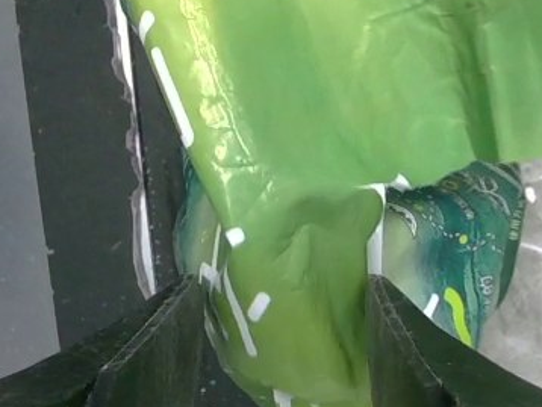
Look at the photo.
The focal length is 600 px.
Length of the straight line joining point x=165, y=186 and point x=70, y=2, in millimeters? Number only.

105

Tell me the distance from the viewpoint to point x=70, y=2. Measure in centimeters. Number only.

30.8

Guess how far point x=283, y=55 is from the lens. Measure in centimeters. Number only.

12.7

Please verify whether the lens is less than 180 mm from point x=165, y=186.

no

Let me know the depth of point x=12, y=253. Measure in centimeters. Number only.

31.5

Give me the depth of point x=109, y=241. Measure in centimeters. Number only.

31.0

